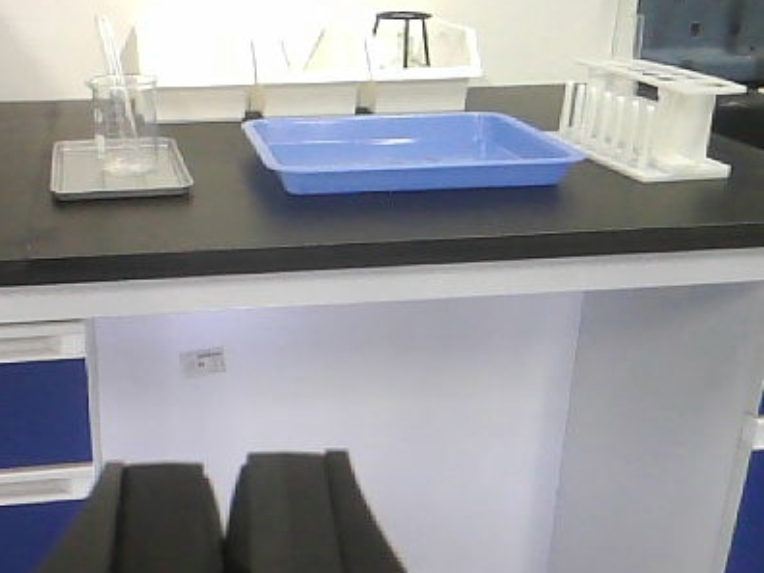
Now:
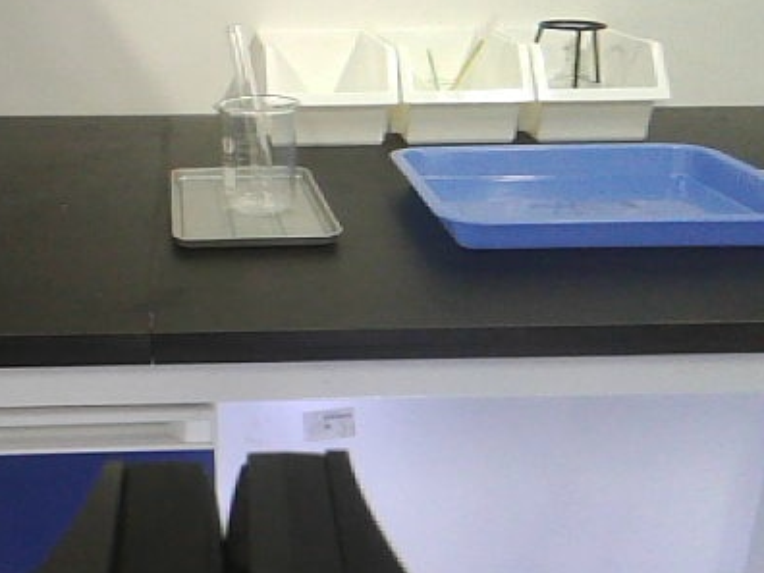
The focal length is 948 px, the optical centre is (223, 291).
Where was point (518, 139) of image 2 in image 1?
[356, 113]
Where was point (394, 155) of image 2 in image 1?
[245, 126]
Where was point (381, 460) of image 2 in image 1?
[250, 392]
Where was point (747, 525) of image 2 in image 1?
[561, 436]
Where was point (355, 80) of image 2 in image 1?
[219, 65]
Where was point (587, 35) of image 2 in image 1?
[415, 23]
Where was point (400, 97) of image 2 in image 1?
[255, 79]
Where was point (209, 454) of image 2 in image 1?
[79, 361]
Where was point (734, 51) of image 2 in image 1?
[545, 36]
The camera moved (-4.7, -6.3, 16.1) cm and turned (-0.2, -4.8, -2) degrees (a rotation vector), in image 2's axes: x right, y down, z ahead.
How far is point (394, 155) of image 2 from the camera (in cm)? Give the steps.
Same point in image 1: (245, 126)
Lens distortion: small
Corrected for the turn = (245, 126) rotated by (0.2, 4.8, 2) degrees = (331, 124)
Parallax in x = 331 - 394 = -63 px
Pixels from centre = 331 - 223 = 108 px
Depth = (focal length * move right - pixels from centre * move ahead) / parallax = (948 * (-4.7) - 108 * 16.1) / (-63) = (-4455.6 - 1738.8) / (-63) = -6194.4 / (-63) = 98.3 cm
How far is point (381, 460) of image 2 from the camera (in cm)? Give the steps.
Same point in image 1: (250, 392)
Lens distortion: small
Corrected for the turn = (250, 392) rotated by (0.2, 4.8, 2) degrees = (326, 392)
Parallax in y = 392 - 460 = -68 px
Pixels from centre = 392 - 291 = 101 px
Depth = (focal length * move down - pixels from centre * move ahead) / parallax = (948 * (-6.3) - 101 * 16.1) / (-68) = (-5972.4 - 1626.1) / (-68) = -7598.5 / (-68) = 111.7 cm
